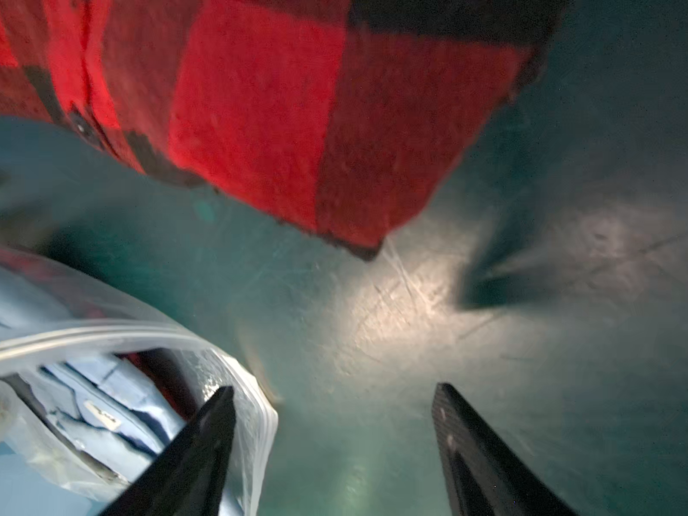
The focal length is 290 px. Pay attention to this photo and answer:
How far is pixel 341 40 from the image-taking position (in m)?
0.071

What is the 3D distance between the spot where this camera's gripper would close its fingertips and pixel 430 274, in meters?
0.059

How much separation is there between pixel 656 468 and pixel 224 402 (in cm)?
15.3

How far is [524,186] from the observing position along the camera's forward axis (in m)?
0.088

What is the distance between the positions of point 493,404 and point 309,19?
14.5 centimetres

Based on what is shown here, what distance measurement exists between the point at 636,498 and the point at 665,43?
14.7 cm

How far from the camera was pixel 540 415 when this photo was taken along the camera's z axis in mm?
122

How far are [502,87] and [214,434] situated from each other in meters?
0.119

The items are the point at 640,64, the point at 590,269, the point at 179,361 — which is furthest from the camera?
the point at 179,361

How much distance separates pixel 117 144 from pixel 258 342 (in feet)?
0.389

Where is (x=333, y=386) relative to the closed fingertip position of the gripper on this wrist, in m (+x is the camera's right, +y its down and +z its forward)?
(-0.001, 0.019, 0.068)

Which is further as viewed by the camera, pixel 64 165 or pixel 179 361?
pixel 179 361

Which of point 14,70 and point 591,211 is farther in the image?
point 14,70

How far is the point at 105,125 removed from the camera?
10.5 centimetres

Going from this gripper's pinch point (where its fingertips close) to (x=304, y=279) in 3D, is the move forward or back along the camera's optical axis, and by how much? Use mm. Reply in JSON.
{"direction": "forward", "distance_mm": 41}

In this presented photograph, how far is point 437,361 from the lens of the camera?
128mm

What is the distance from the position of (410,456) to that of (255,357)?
0.104 m

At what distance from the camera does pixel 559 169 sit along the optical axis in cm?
8.3

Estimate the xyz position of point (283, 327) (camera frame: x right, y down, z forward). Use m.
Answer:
(-0.034, 0.036, 0.160)

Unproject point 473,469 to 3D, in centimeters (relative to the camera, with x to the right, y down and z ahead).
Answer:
(3.2, 5.0, 7.7)

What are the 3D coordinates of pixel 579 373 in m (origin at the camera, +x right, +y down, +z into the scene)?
(0.082, 0.038, 0.108)

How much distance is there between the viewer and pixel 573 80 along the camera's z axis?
2.90 inches

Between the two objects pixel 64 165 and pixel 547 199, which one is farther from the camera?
pixel 64 165

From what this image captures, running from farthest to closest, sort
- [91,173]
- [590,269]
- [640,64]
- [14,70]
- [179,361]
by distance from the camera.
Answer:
[179,361]
[91,173]
[14,70]
[590,269]
[640,64]

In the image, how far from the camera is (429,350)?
12.7 centimetres

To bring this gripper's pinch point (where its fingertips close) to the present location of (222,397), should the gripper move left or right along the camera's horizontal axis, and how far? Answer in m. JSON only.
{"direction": "left", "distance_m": 0.031}

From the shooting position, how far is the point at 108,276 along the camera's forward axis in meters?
0.215
